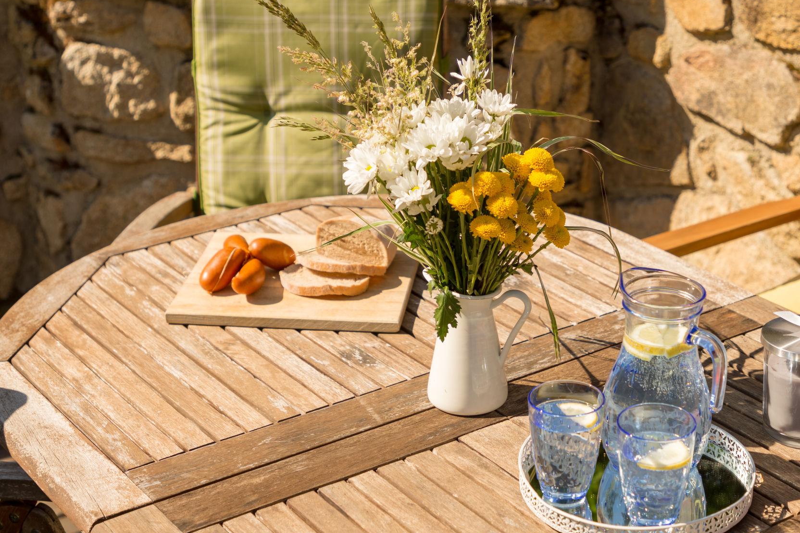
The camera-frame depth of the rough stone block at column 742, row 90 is 273 cm.
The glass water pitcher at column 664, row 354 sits 166 cm from the camera.
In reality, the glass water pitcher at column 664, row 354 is 11 cm wide.
